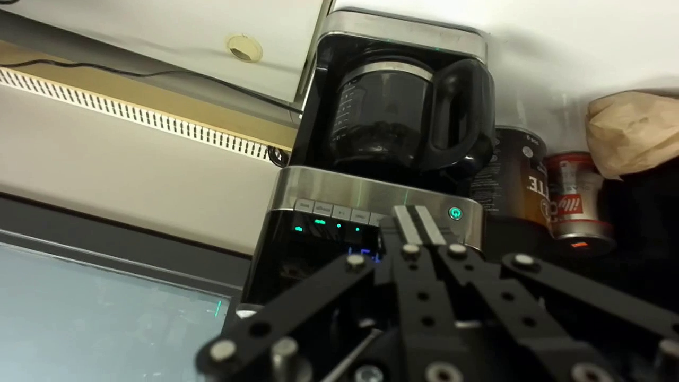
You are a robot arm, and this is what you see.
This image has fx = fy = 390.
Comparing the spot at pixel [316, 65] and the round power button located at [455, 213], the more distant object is the spot at pixel [316, 65].
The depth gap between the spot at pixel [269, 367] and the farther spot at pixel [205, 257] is 0.595 meters.
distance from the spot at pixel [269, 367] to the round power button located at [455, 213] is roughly 0.271 meters
